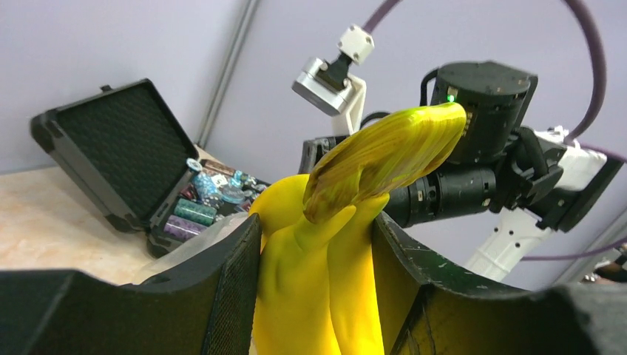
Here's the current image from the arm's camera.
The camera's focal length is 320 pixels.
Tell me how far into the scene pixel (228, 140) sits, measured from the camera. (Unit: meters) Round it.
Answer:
About 1.00 meters.
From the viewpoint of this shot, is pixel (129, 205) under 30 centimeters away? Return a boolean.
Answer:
False
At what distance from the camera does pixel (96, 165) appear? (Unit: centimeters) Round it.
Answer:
About 48 centimeters.
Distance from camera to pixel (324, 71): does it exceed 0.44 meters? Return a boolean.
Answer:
False
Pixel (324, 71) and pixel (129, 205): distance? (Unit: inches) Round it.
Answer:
About 17 inches.
